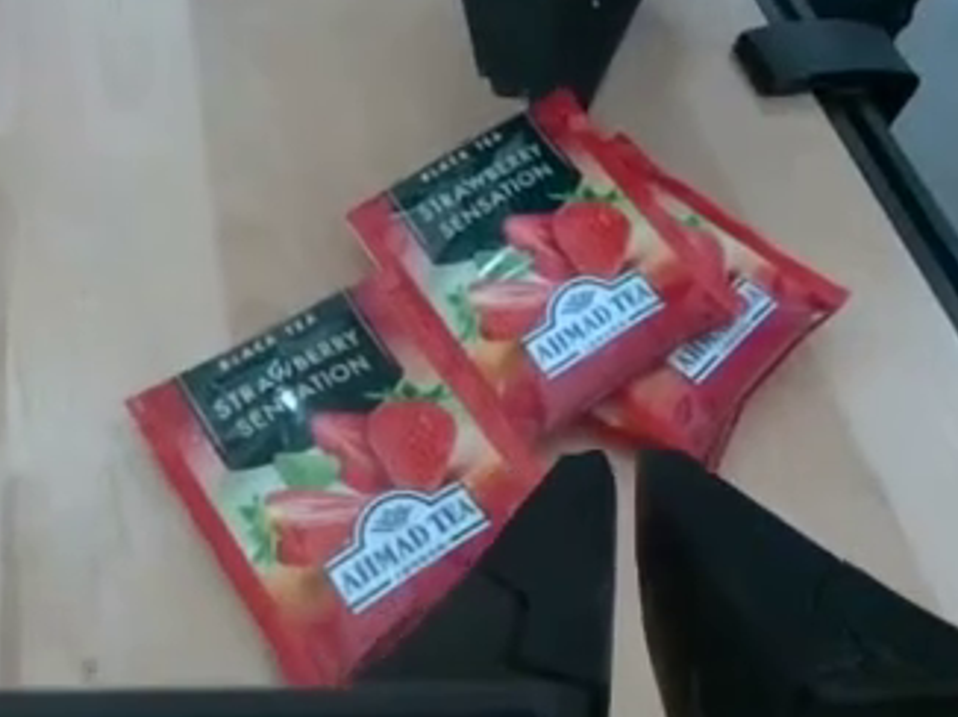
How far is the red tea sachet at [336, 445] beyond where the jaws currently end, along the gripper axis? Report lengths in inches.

3.2

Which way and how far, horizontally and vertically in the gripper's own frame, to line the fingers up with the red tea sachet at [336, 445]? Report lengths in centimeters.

left 5.0, down 4.0

